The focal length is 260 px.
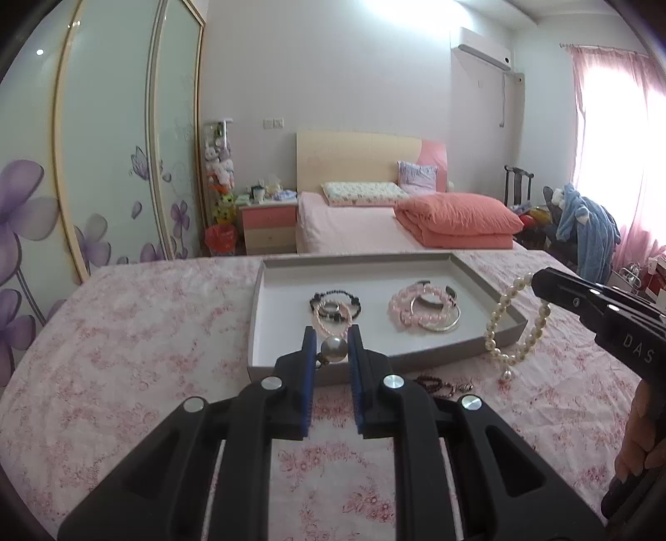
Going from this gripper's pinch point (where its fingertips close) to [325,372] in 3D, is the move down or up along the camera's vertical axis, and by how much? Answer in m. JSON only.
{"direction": "down", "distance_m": 0.052}

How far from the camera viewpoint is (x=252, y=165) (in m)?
2.038

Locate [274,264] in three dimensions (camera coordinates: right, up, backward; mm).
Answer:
(-87, 11, -377)

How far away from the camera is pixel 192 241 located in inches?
72.44

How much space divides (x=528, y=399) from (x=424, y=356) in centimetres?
13.7

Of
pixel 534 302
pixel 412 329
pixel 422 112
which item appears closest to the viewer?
pixel 412 329

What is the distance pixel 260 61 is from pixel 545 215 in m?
2.825

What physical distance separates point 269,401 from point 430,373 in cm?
21.6

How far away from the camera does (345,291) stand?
366mm

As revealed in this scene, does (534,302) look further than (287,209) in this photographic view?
No

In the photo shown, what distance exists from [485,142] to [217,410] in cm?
320.9

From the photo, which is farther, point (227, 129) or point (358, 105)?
point (358, 105)

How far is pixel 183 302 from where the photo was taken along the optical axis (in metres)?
0.325

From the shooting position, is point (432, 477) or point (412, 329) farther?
point (412, 329)

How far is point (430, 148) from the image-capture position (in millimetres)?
2166

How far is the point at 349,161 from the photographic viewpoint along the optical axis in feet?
6.929

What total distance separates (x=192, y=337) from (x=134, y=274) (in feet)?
0.841

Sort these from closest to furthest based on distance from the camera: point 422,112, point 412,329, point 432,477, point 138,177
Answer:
1. point 432,477
2. point 412,329
3. point 138,177
4. point 422,112

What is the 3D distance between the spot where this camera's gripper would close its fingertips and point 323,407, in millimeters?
111

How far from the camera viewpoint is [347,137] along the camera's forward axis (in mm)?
2020

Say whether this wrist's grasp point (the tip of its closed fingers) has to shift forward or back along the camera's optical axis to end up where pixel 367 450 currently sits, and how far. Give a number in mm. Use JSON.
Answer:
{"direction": "forward", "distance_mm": 35}

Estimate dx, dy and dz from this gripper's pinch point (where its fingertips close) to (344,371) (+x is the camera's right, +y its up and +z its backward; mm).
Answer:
(11, -54, -84)

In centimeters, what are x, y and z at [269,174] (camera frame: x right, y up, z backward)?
(-54.8, 86.1, -210.3)

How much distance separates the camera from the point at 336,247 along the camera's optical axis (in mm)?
1240

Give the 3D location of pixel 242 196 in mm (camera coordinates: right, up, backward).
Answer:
(-751, 626, -1984)

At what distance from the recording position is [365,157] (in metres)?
2.113

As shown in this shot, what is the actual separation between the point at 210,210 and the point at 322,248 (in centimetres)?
136.3
